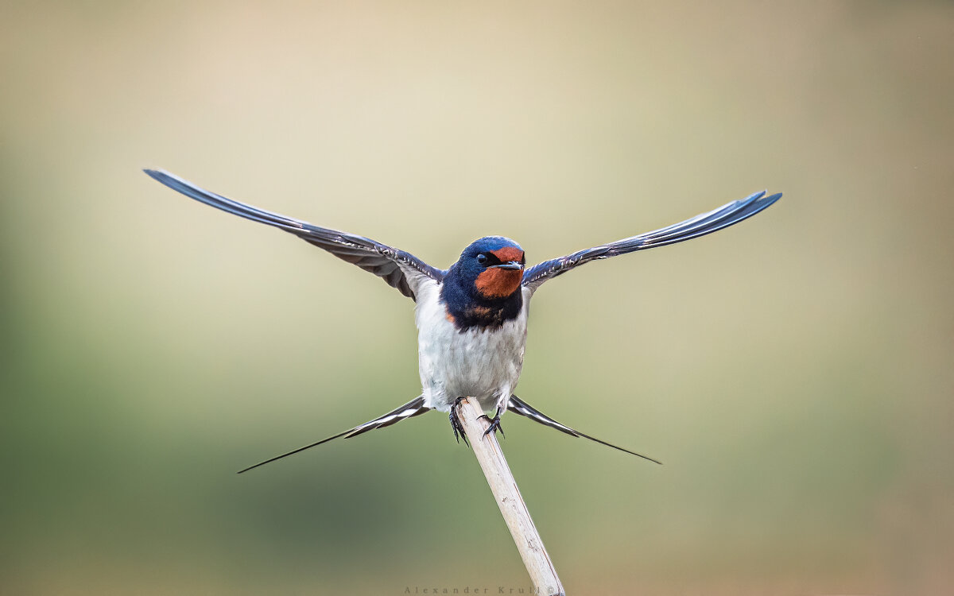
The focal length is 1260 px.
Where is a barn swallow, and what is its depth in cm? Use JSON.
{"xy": [469, 303], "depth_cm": 50.3}
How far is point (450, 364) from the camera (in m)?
0.516
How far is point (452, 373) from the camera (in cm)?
51.8
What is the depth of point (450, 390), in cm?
52.5
